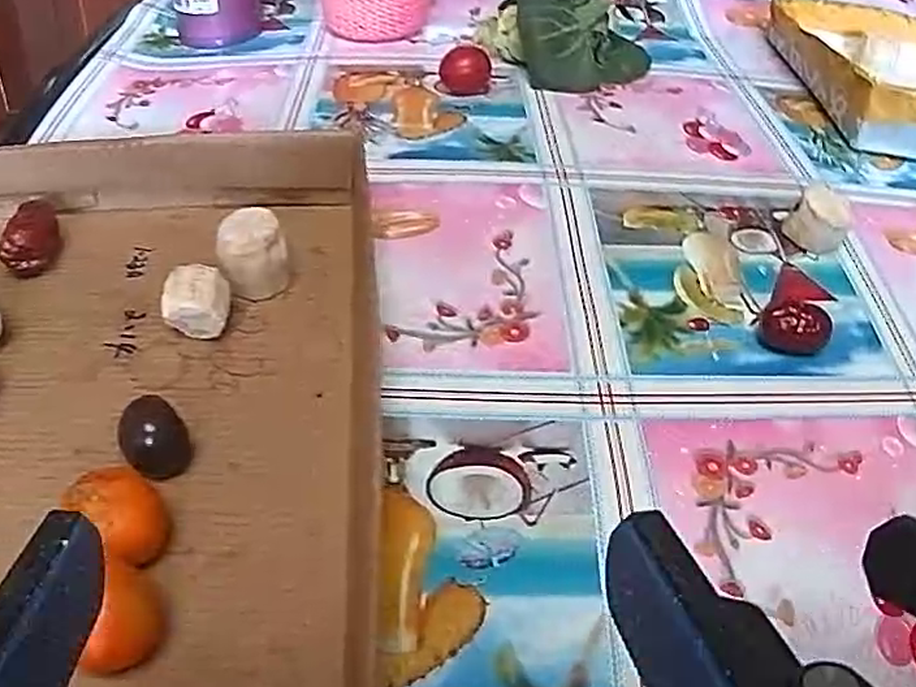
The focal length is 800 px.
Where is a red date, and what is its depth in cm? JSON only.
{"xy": [29, 238], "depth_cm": 33.1}
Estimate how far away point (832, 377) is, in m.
0.281
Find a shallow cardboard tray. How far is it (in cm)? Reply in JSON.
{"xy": [280, 600], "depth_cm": 22.1}
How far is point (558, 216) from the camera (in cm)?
36.7
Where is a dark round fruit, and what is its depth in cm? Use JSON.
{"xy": [151, 435], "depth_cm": 24.5}
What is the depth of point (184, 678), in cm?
20.1
